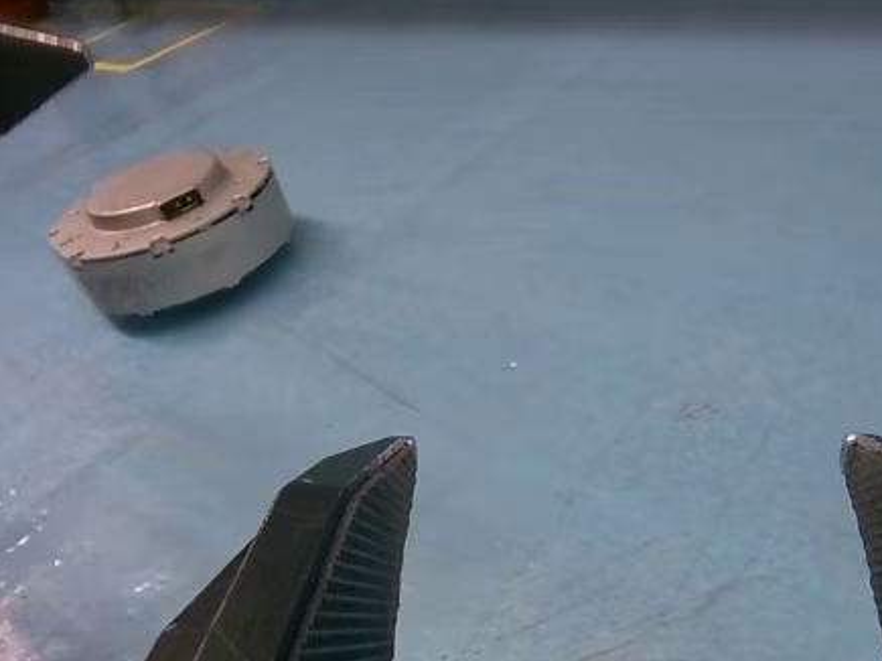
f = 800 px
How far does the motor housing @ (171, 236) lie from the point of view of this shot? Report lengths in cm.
32.1 centimeters
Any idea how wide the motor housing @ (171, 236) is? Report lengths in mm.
92 millimeters
